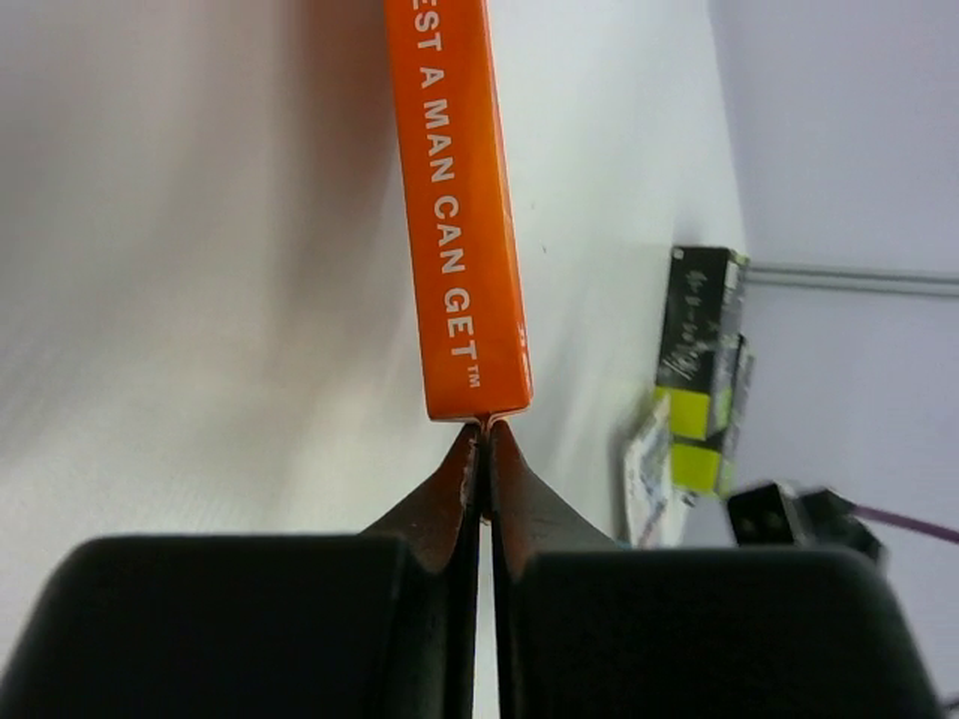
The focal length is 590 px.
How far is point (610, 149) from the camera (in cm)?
41.0
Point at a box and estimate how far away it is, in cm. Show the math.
Pixel: (471, 318)
Edges: (407, 211), (508, 201)
Size in the image = √((508 - 407)² + (211 - 201)²) = 101 px
Physical size ≈ 2.5 cm
Distance = focal length × physical size / size in the image = 590 × 2.5 / 101 = 14.6 cm
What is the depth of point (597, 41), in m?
0.37
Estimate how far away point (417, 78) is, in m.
0.14
